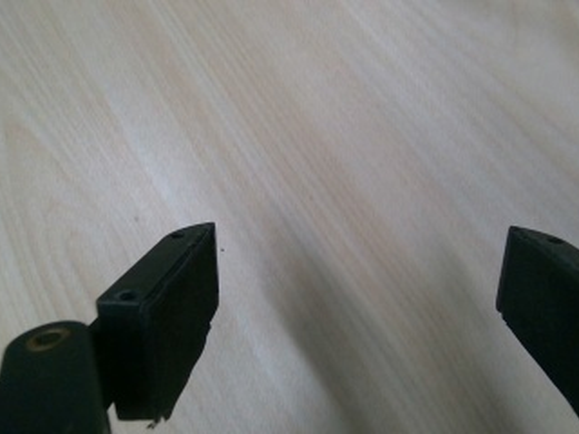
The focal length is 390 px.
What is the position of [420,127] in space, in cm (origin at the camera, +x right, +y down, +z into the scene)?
(4.4, -3.0, 12.9)

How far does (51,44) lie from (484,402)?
20.1cm

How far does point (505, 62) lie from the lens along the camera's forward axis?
0.126 m

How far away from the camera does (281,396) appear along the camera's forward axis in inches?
4.91

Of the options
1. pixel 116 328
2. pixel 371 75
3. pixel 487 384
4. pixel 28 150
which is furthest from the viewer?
pixel 28 150

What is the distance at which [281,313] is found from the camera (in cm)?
12.8

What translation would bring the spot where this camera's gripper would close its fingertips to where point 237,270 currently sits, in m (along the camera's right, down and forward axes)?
(-0.034, 0.011, 0.022)

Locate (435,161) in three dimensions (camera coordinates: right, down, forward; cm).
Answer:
(4.8, -1.8, 12.6)

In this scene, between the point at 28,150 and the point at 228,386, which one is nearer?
the point at 228,386

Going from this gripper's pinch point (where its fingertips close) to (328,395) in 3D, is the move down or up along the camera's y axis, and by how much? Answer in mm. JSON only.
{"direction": "down", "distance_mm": 49}

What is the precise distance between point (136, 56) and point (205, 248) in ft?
0.330

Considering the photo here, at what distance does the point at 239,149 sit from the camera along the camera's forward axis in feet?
0.458

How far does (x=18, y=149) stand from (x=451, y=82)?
0.160 metres

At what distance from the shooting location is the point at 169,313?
0.238 feet

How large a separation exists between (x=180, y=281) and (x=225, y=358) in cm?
6.3

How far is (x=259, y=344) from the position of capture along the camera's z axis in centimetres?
12.8

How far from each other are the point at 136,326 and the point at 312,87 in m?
0.102

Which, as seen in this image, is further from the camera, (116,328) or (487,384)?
(487,384)

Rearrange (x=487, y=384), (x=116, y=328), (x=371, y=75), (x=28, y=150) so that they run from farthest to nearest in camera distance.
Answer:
(x=28, y=150) > (x=371, y=75) > (x=487, y=384) > (x=116, y=328)

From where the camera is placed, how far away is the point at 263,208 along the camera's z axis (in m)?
0.135

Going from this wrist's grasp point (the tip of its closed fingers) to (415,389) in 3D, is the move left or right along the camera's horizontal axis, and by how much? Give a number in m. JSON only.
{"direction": "right", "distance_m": 0.021}

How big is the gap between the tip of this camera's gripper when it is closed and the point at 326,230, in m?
0.019

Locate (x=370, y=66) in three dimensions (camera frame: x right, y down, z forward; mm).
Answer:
(28, -53, 135)

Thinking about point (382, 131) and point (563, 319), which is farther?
point (382, 131)

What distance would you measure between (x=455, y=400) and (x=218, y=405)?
0.243 ft

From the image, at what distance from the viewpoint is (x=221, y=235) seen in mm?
136

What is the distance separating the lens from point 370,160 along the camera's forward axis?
13.0cm
